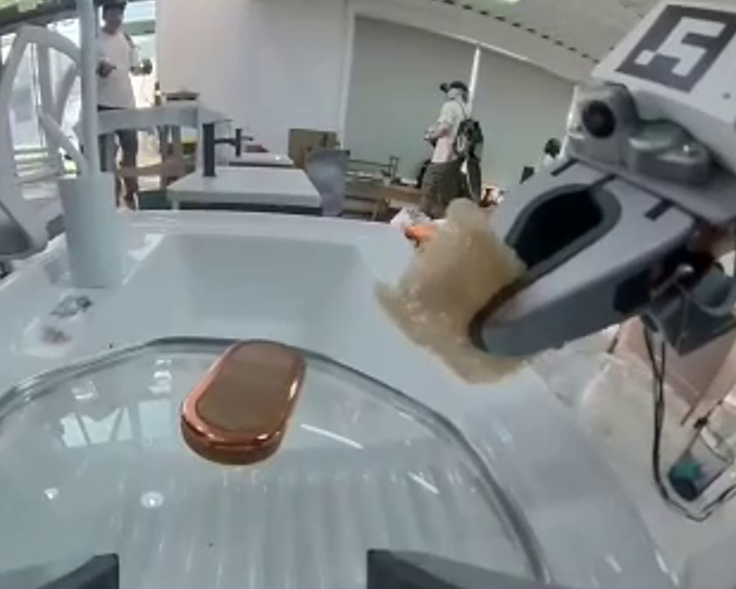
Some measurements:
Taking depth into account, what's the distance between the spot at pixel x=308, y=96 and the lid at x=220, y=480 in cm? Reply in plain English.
Best guess: 501 cm.
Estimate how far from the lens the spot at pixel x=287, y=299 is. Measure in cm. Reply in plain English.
59 cm.
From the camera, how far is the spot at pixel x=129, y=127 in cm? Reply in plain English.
I'd estimate 156 cm.
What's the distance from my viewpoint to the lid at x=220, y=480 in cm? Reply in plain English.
That's 18 cm.
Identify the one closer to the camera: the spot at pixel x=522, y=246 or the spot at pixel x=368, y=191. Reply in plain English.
The spot at pixel x=522, y=246 is nearer.
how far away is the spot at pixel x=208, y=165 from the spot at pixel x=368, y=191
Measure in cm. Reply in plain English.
The distance is about 317 cm.
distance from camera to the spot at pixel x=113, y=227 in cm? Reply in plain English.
I'd say 30 cm.
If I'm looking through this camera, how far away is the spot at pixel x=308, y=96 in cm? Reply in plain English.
Estimated at 440 cm.
